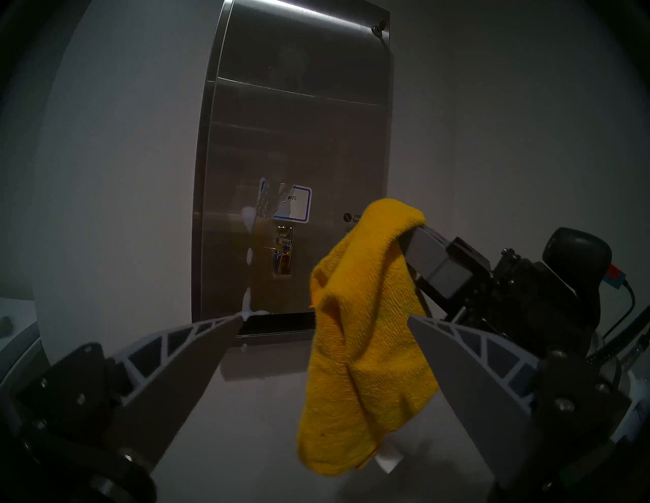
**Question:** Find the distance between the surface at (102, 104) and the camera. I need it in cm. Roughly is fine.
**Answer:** approximately 31 cm

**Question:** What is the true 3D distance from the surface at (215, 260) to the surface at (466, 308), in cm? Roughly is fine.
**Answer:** approximately 33 cm

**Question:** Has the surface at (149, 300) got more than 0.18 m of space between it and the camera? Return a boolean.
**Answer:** true

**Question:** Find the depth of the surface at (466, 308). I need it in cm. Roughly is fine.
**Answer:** approximately 16 cm

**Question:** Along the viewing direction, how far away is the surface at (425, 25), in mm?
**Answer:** approximately 534 mm

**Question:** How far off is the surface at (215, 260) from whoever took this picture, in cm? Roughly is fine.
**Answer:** approximately 37 cm

